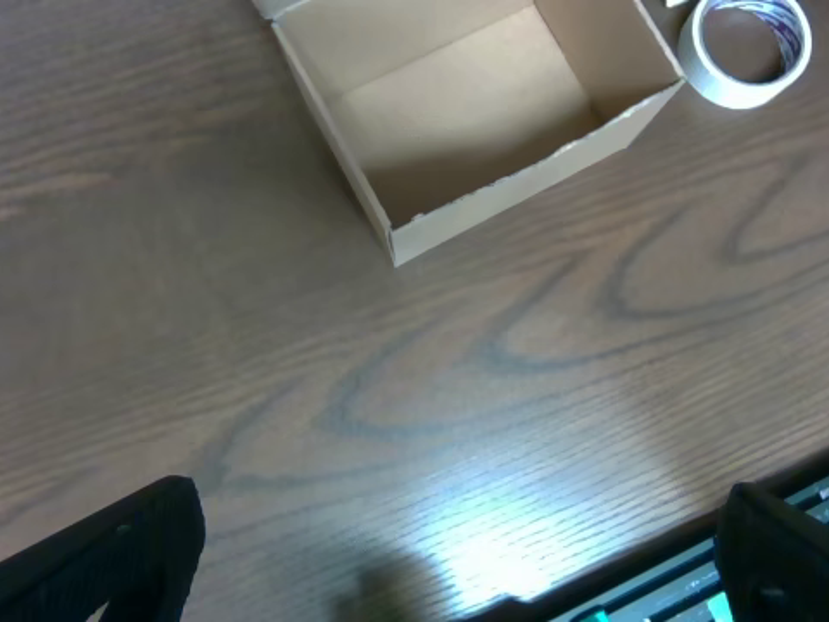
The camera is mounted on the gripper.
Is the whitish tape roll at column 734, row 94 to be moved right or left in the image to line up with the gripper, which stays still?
Left.

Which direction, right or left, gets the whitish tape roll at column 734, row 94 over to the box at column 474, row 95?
Left.

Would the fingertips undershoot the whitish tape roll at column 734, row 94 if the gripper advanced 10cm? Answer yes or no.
Yes.

